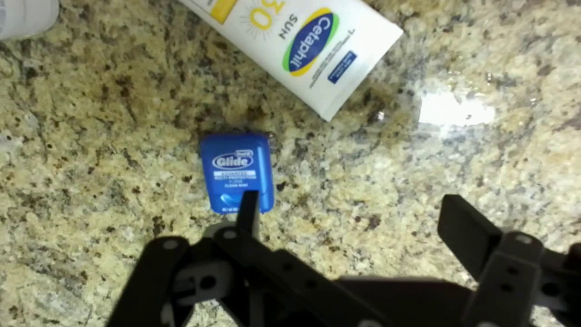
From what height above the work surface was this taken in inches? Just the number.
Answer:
7.5
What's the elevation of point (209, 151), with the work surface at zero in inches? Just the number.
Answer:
0.6
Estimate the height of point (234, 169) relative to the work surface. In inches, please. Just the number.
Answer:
0.7
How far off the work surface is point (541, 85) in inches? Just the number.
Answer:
0.0
